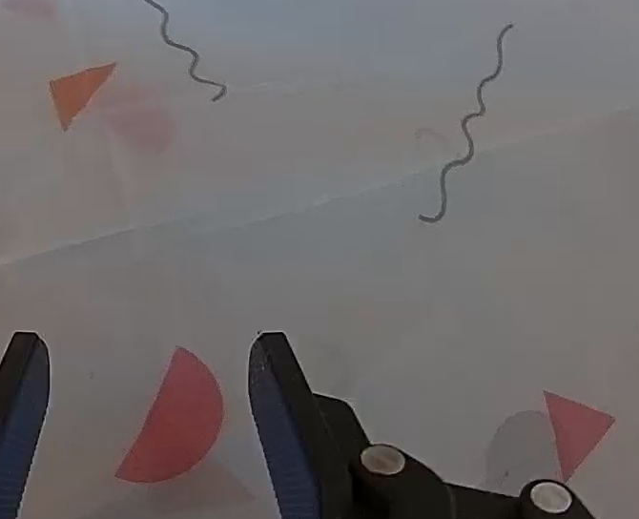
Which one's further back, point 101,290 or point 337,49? I think point 337,49.
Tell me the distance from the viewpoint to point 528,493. Around 8 centimeters.
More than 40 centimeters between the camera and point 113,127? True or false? False
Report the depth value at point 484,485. I'd estimate 15 centimeters.
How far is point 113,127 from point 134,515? About 12 centimeters.
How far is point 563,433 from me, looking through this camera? Its depth is about 16 centimeters.
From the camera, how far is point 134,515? That's 13 centimeters.
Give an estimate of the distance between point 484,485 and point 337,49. 15 centimeters
